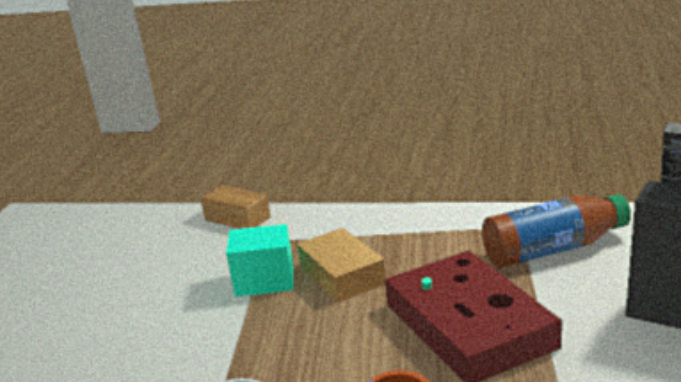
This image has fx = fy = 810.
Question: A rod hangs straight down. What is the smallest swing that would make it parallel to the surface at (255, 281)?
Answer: 0 deg

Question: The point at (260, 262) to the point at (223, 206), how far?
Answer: 148mm

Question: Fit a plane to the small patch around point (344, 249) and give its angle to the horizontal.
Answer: 0 deg

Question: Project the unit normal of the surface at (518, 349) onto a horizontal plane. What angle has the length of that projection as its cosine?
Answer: 1 deg

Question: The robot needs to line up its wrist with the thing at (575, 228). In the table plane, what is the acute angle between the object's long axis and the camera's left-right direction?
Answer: 17 deg

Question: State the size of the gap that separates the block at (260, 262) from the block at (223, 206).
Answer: 79mm

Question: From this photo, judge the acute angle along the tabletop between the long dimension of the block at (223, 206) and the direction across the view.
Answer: 34 deg

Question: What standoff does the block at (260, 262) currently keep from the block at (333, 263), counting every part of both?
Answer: 6mm

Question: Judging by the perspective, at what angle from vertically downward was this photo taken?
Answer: 65 deg

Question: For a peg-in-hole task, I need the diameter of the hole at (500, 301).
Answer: 21mm

